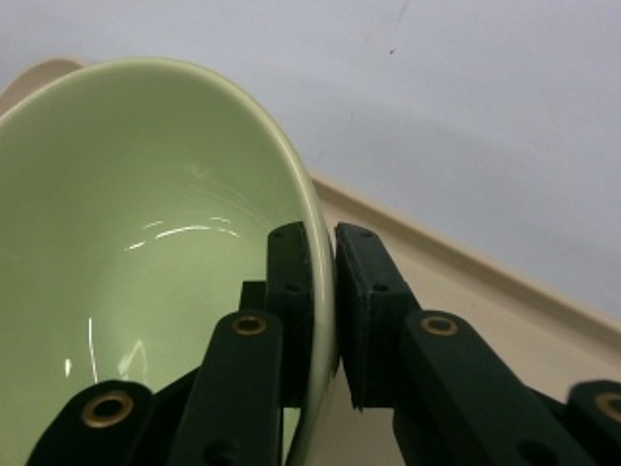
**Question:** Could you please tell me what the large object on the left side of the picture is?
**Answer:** It is a shiny, light green bowl.

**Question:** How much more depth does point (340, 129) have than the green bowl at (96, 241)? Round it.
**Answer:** 2 inches

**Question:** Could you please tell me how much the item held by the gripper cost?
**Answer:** I'm sorry, but the photo doesn't show what it cost, so I can't tell.

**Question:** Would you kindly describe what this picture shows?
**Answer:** The picture shows a black gripper holding the rim of a glossy light green bowl between its two fingers, with a beige tray-like object beneath it on a pale surface.

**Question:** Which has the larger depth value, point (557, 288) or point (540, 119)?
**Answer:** Point (540, 119)

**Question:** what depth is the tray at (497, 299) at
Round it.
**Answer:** 6 inches

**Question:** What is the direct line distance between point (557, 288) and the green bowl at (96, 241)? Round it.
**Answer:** 6 inches

